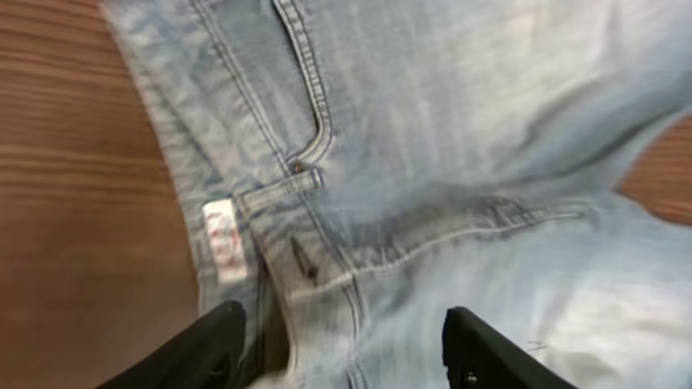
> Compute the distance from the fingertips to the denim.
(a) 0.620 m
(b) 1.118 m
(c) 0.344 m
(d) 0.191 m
d
